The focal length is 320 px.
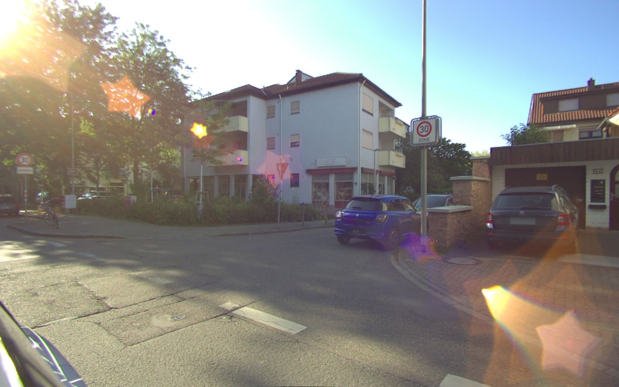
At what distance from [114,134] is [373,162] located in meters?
20.9

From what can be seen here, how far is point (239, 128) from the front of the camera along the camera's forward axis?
87.4 ft

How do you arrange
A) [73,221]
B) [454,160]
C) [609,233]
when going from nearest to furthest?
1. [609,233]
2. [73,221]
3. [454,160]

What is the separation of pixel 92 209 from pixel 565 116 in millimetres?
36744

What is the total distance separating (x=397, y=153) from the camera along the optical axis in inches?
1110

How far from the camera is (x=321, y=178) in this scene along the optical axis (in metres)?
25.8

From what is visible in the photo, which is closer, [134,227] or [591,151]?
[591,151]

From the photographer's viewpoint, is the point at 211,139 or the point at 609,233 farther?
the point at 211,139

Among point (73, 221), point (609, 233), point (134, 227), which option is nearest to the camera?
point (609, 233)

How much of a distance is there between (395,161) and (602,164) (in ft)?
59.7

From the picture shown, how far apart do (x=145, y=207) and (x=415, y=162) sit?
23284mm

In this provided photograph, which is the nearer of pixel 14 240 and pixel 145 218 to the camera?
pixel 14 240

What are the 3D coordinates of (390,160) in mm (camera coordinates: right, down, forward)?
(7128, -2569, 26783)

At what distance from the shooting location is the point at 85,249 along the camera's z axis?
810 centimetres

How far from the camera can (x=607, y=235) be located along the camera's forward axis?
8230 mm

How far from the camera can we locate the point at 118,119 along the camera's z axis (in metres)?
26.2

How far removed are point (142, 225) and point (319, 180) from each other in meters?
15.1

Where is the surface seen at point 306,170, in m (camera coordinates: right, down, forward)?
(0.12, -1.71, 26.37)

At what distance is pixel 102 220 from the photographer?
50.1 ft

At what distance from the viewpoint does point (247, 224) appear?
13413 mm

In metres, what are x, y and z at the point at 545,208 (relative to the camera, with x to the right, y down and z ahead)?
(4.97, 0.33, 6.64)

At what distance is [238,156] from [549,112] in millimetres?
27456

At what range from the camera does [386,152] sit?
2688 centimetres
